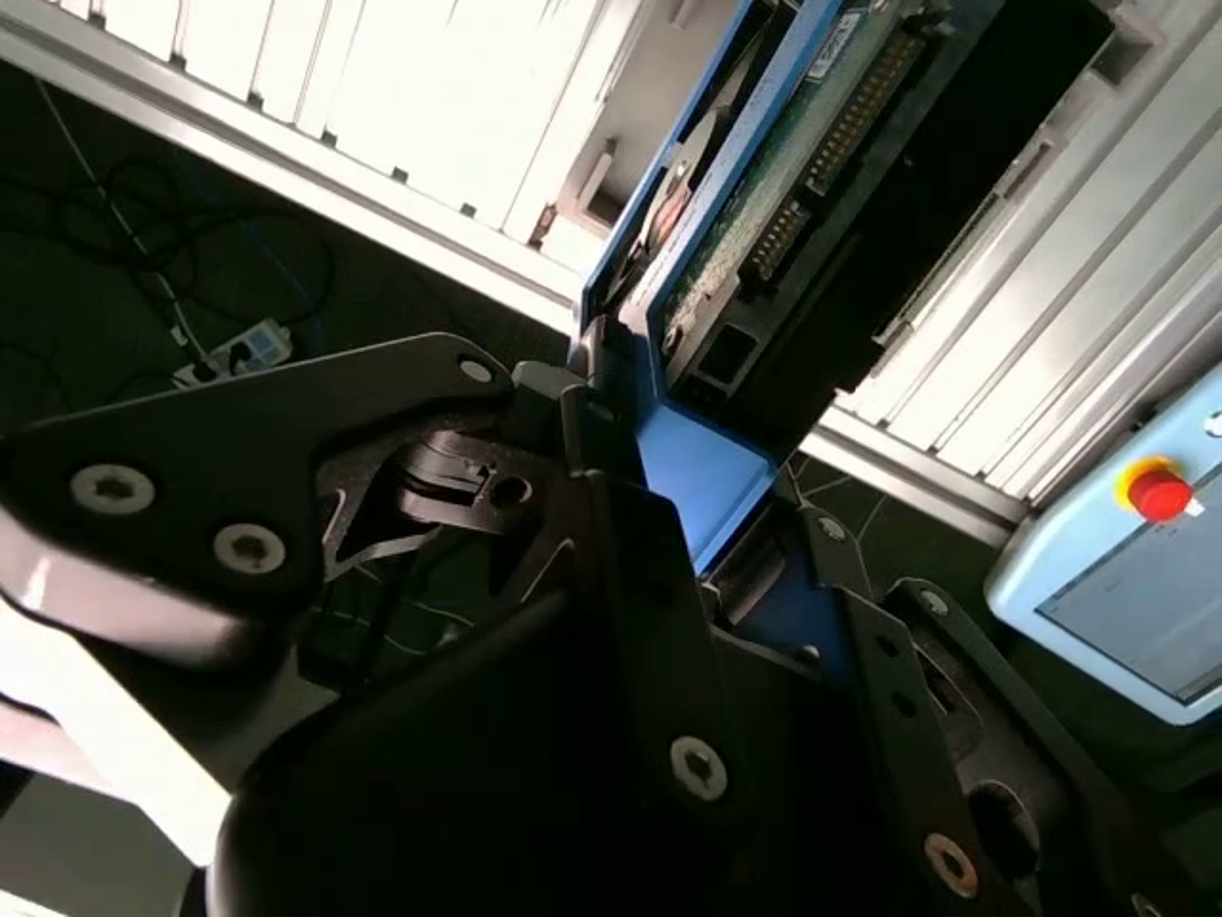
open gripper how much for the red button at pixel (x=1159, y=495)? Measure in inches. approx. 1.2 in
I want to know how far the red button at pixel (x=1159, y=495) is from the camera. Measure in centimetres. approx. 42.7 cm
